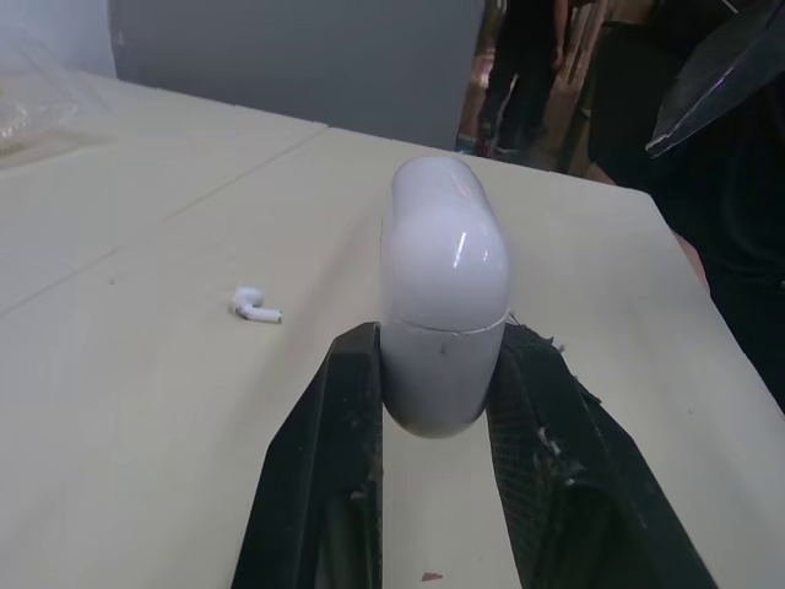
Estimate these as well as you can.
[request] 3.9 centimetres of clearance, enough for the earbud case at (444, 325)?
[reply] Yes.
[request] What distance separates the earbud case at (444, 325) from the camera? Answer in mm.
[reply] Somewhere near 71 millimetres.
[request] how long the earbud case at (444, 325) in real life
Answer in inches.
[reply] 2.0 inches.
